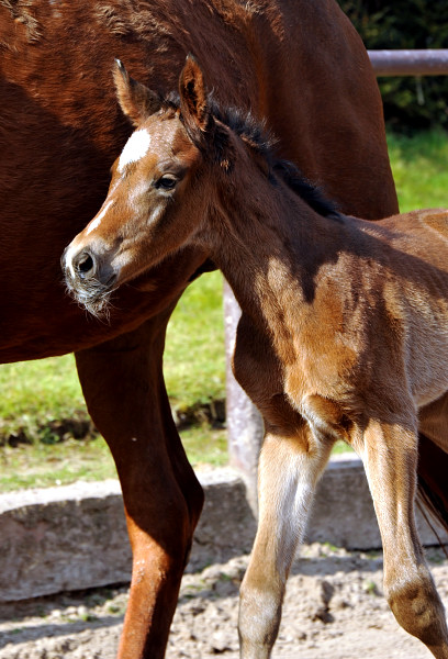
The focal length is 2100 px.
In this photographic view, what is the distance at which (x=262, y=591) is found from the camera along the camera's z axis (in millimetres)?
6289

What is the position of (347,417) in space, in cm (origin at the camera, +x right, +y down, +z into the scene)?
(35, 25, 599)

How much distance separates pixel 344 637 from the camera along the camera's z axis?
824cm

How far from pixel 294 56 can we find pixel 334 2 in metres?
0.66

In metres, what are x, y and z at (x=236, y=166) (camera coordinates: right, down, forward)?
(0.04, -0.46, 5.94)

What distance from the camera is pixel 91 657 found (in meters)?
7.88

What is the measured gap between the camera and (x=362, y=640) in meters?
8.16

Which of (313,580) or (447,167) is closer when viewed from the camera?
(313,580)

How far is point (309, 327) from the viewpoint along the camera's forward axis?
5.95 metres

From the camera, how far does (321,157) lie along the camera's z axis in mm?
7766

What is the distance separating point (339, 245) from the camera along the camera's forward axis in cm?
624

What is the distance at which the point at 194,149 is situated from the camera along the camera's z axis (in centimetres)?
572

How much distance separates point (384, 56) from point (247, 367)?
12.7 ft

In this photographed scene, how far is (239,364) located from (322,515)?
369 centimetres

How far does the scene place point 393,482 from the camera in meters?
5.83

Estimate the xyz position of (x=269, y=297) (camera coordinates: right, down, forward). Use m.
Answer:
(0.13, -0.09, 6.05)

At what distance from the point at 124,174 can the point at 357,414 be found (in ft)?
3.16

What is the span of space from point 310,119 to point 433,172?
1357 cm

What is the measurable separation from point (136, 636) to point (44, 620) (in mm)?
1380

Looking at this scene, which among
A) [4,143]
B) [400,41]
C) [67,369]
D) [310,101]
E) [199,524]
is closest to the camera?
[4,143]

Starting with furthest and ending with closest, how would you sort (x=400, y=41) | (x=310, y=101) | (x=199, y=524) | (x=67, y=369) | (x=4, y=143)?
(x=400, y=41), (x=67, y=369), (x=199, y=524), (x=310, y=101), (x=4, y=143)

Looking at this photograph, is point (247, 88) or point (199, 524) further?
point (199, 524)

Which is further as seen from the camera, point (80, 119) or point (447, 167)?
point (447, 167)
